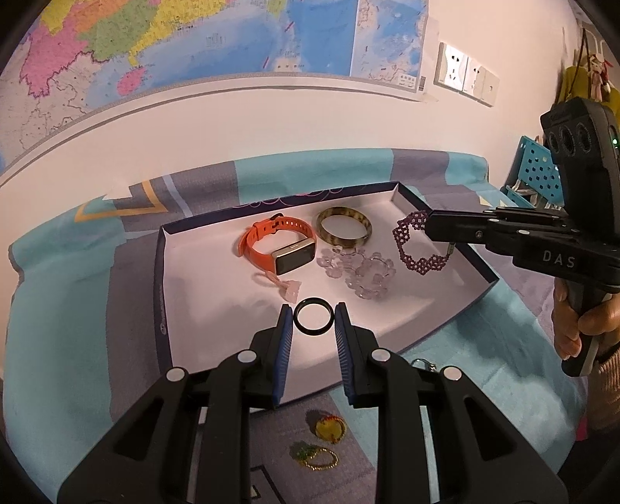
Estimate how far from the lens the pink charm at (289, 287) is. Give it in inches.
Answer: 7.7 inches
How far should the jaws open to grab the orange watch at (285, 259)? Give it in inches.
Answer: 2.7 inches
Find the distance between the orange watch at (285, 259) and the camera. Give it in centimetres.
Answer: 20.3 centimetres
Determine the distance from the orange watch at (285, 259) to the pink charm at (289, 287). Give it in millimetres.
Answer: 24 millimetres
